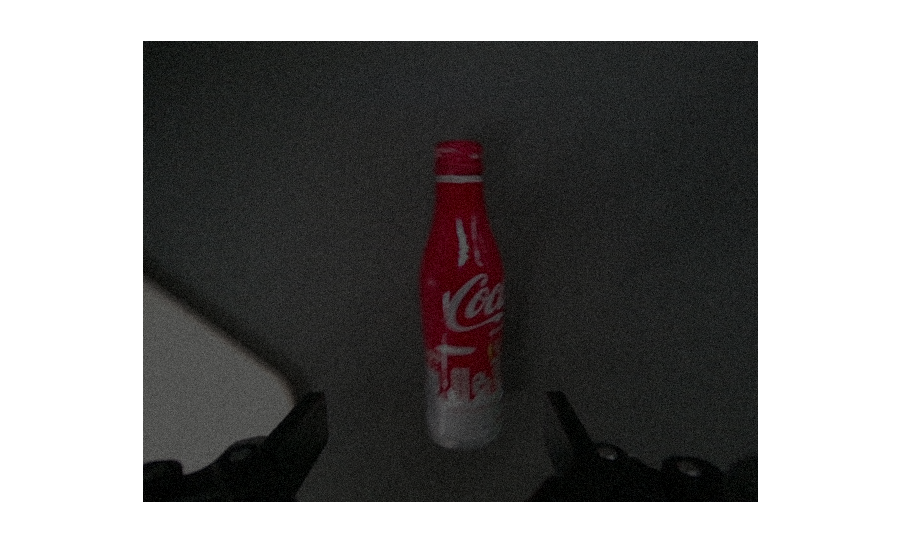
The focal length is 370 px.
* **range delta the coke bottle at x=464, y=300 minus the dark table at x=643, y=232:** -50 mm
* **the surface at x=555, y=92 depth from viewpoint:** 216 mm
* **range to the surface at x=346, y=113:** 225 mm
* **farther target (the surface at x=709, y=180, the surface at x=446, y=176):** the surface at x=709, y=180
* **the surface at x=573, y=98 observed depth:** 217 mm
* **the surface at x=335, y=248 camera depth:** 249 mm
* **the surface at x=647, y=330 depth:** 255 mm
